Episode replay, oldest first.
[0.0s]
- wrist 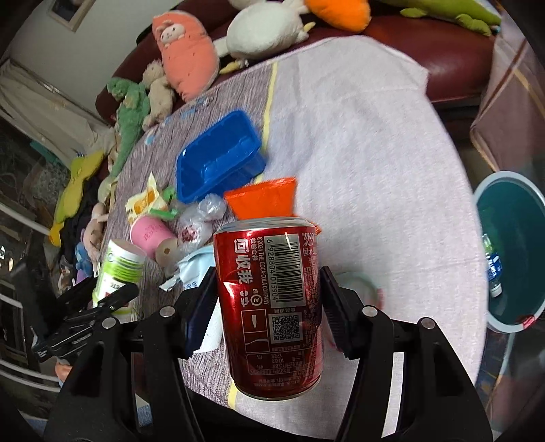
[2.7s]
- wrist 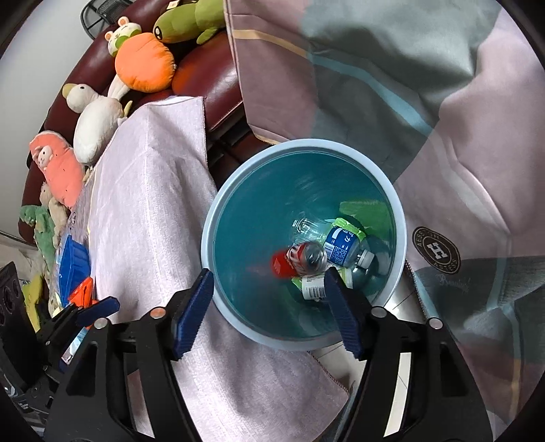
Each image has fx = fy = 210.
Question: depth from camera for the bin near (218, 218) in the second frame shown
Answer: 270 millimeters.

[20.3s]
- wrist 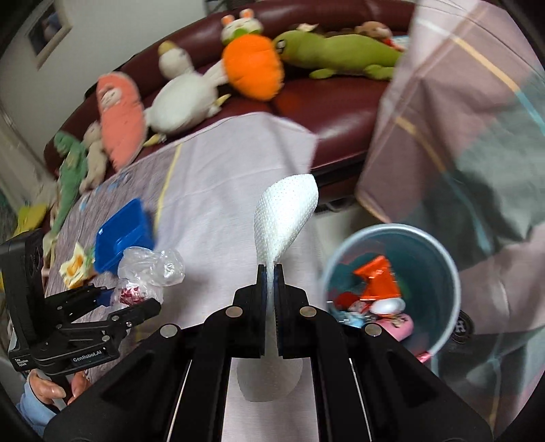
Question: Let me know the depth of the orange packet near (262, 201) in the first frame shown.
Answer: 228 millimeters.

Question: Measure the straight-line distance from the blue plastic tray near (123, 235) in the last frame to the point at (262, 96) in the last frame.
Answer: 690 millimeters.

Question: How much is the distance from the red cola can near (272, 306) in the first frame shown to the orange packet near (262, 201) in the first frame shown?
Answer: 153 millimeters.

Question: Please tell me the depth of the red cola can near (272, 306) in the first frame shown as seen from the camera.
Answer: 86 millimeters.

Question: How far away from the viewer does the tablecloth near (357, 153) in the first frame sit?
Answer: 228 millimeters.

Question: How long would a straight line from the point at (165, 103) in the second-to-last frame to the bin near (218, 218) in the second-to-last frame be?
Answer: 400 millimeters.

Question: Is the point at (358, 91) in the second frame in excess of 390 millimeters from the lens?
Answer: No.

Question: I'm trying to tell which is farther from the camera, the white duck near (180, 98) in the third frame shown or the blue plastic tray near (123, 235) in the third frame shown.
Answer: The white duck.

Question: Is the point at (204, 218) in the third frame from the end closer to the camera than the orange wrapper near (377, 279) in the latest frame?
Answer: Yes.

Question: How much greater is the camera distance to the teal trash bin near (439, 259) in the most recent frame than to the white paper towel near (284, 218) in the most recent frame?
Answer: 124 millimeters.

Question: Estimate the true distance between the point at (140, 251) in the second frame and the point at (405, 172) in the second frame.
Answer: 325 millimeters.

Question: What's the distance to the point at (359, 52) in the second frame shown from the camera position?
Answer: 125 millimeters.

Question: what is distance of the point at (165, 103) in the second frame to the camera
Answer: 437 millimeters.

